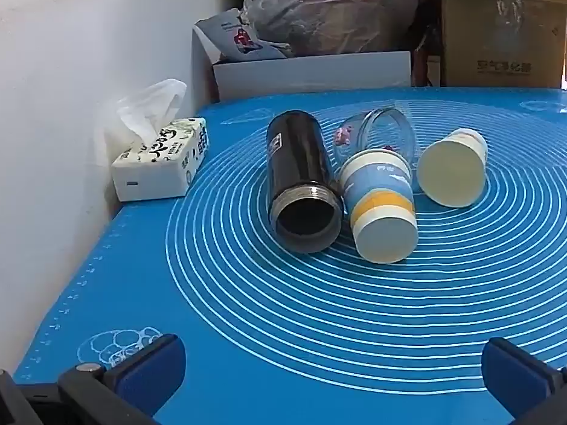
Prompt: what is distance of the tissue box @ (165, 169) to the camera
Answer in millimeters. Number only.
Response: 484

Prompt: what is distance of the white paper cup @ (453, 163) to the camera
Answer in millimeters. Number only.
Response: 423

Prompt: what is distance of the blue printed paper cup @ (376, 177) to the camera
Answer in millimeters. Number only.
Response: 383

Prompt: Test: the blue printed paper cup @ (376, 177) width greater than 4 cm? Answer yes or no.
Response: Yes

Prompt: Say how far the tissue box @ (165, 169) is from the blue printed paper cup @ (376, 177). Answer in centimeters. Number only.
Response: 25

